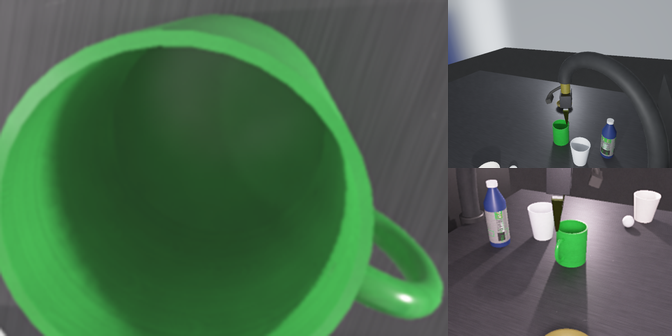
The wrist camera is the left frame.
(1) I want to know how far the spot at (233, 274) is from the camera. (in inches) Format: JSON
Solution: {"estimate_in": 8.0}
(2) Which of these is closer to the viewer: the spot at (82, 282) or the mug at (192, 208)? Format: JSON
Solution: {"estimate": "spot at (82, 282)"}
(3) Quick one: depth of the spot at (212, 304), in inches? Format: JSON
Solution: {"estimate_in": 7.3}
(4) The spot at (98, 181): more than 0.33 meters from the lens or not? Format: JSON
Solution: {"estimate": false}
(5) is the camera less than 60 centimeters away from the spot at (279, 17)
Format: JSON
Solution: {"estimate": true}
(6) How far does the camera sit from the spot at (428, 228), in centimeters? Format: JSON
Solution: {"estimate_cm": 24.0}
